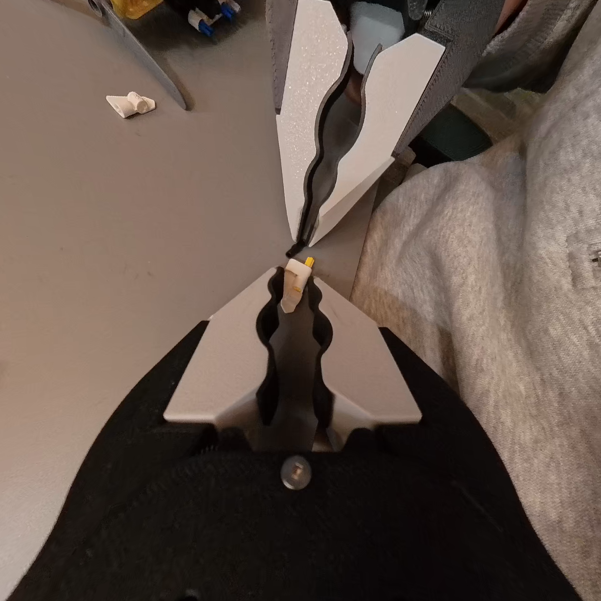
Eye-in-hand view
As far as I can tell, the point at (x=47, y=230) is 4.8 inches from the camera.
In camera coordinates, the point at (x=212, y=84) has a depth of 6.7 inches.
The point at (x=345, y=499) lies at roughly 1.8 inches from the camera.
In camera coordinates, the point at (x=372, y=376) has a depth of 3.0 inches.
The camera is separated from the point at (x=121, y=182) by 5.4 inches.
The estimated depth of the point at (x=574, y=256) from the camera is 4.2 inches.
